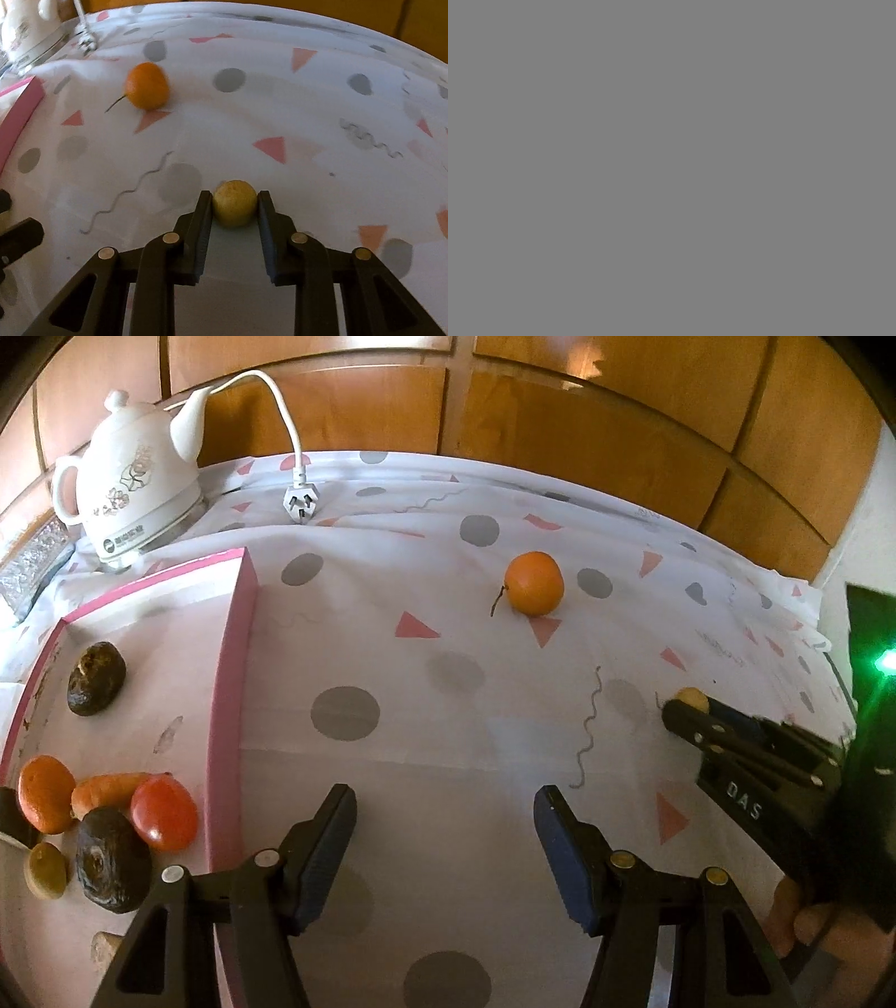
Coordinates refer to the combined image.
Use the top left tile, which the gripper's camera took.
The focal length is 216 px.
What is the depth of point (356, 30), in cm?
27.1
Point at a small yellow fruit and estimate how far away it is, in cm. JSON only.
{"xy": [234, 207], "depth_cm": 10.6}
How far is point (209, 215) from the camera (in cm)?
10.2
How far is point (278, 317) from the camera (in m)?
0.081
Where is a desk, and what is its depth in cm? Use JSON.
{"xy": [308, 112], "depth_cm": 17.7}
